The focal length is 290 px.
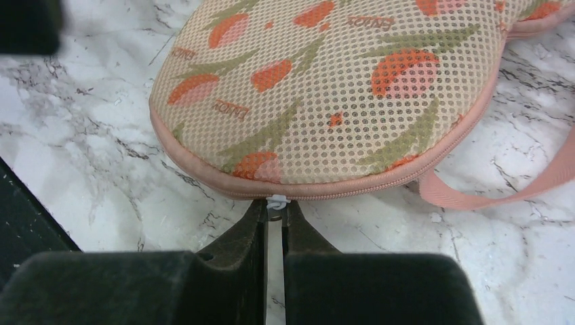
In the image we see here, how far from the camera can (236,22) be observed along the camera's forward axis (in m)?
0.168

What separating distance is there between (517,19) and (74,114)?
28.2cm

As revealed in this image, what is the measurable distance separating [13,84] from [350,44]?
0.270m

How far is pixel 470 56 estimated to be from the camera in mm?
122

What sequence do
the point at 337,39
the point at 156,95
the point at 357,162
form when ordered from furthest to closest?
1. the point at 156,95
2. the point at 337,39
3. the point at 357,162

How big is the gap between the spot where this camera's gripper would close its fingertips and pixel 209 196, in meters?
0.055

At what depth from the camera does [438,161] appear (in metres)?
0.121

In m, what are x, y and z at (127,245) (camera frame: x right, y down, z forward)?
(-0.102, 0.051, 0.183)

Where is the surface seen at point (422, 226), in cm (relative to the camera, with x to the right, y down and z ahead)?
(7.3, 3.4, 16.0)

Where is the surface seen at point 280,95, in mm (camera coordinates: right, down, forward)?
(-4, -31, 134)

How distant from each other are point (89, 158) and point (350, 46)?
0.621 ft

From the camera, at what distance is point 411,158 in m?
0.115

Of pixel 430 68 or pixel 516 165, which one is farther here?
pixel 516 165

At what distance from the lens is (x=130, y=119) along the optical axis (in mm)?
209

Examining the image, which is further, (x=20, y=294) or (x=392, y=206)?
(x=392, y=206)

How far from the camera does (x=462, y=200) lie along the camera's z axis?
0.524ft

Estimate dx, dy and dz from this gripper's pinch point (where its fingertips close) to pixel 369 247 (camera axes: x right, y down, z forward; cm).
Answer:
(5.1, 2.7, 1.2)

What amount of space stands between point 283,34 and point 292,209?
9.2 centimetres

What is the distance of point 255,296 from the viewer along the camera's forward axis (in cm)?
7.3

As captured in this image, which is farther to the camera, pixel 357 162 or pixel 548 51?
pixel 548 51

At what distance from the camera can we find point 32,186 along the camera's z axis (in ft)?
0.674

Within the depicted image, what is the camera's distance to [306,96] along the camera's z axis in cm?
13.0

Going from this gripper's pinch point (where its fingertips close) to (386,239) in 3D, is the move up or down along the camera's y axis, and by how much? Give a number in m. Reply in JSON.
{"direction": "down", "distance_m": 0.023}

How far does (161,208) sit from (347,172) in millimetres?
128

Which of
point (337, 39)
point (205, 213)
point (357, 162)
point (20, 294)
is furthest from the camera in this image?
point (205, 213)

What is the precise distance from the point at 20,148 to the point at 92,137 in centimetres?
6.0

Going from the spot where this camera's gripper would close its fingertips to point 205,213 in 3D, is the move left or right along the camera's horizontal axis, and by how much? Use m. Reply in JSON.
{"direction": "left", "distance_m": 0.045}
